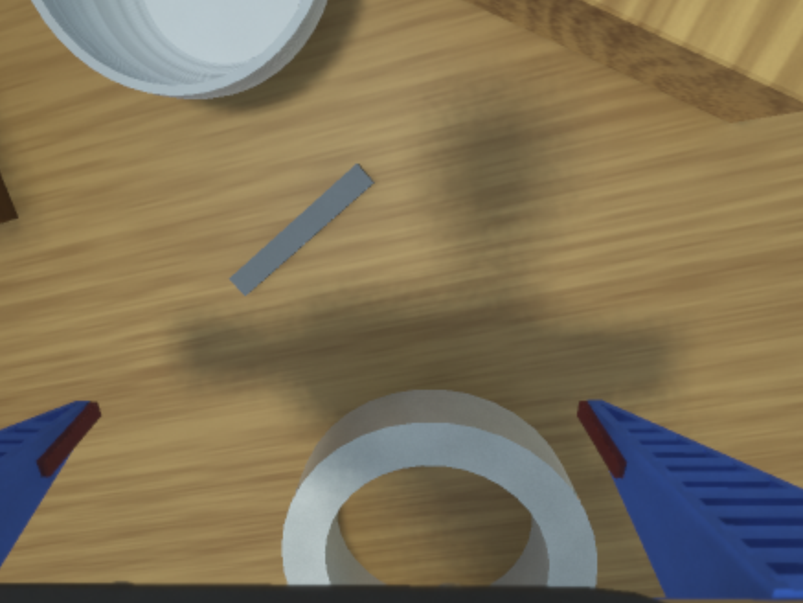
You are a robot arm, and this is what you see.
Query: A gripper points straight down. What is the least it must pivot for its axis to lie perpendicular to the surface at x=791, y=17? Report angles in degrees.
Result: 0
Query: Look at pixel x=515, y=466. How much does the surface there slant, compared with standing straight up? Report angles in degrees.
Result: 90
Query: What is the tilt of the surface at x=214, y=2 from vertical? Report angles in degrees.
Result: 90
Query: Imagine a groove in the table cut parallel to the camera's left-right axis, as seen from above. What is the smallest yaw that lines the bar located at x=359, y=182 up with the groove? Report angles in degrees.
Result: 40
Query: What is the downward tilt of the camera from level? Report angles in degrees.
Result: 75
